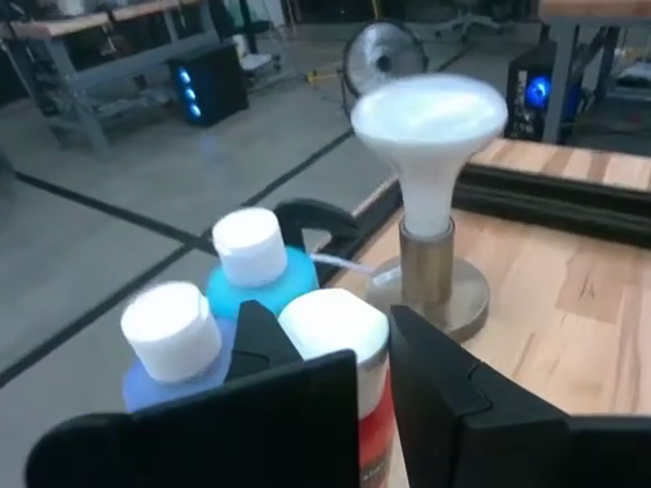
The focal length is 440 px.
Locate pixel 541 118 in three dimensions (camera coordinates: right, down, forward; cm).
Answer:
(99.9, -57.9, 195.5)

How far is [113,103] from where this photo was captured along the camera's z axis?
3087 millimetres

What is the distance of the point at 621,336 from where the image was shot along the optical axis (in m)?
0.298

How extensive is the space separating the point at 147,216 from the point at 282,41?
3053 mm

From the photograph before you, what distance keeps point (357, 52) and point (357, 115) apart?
2.795 metres

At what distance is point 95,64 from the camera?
2.919 metres

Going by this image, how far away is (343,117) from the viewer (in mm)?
3056

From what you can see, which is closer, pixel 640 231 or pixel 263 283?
pixel 263 283

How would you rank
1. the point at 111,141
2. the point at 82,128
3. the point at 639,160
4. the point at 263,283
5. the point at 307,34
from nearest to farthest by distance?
the point at 263,283 → the point at 639,160 → the point at 82,128 → the point at 111,141 → the point at 307,34

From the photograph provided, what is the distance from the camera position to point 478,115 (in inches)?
9.37

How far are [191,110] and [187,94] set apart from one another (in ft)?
0.407

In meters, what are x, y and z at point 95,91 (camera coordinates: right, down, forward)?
(-1.583, -1.056, 3.143)

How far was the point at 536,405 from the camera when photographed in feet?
0.202

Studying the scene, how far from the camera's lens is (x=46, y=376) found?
152.8cm

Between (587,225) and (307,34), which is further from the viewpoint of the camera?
(307,34)

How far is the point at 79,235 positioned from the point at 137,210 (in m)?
0.297

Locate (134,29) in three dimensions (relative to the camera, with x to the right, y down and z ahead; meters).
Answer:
(-1.280, -1.453, 3.054)

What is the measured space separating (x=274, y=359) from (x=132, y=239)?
7.489ft

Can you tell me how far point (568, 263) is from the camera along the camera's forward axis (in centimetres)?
36.6

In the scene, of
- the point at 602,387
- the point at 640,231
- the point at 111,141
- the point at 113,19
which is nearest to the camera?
the point at 602,387

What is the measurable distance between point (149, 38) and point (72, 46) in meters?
0.545

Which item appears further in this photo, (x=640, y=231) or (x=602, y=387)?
(x=640, y=231)

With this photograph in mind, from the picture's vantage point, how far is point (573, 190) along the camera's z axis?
42.4 centimetres
